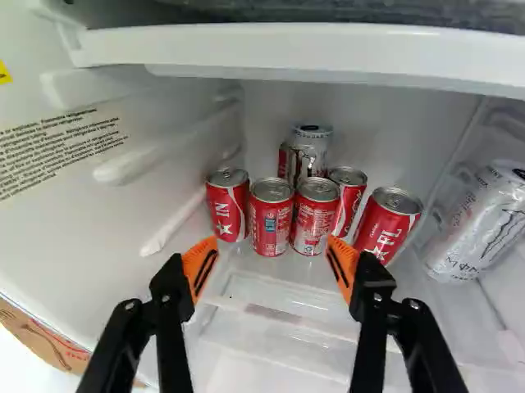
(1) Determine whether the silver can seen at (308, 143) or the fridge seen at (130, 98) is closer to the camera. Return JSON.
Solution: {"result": "fridge"}
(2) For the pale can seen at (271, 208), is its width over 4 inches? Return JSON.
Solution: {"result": false}
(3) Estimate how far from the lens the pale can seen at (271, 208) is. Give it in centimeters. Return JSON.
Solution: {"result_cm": 22.2}
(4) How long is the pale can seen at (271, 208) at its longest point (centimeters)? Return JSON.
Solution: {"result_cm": 10.6}
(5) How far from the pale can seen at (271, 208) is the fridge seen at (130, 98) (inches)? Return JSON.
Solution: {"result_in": 6.2}
